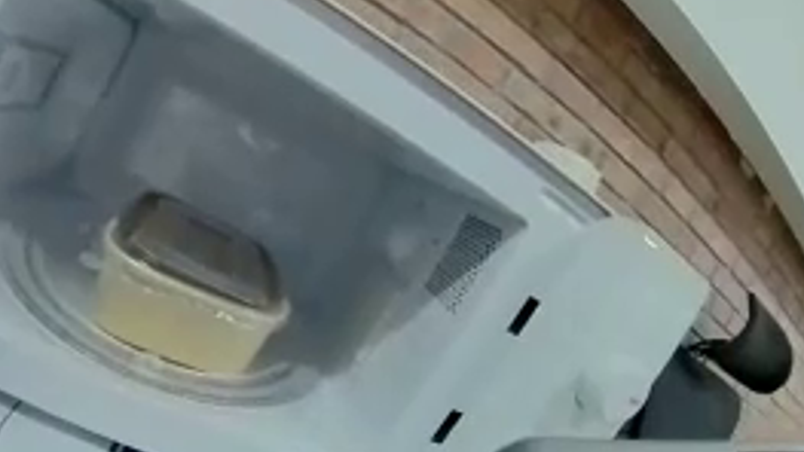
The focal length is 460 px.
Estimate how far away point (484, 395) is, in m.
0.252
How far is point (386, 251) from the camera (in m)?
0.368
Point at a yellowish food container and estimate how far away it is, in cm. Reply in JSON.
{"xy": [188, 288], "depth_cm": 23.2}
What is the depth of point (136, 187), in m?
0.423
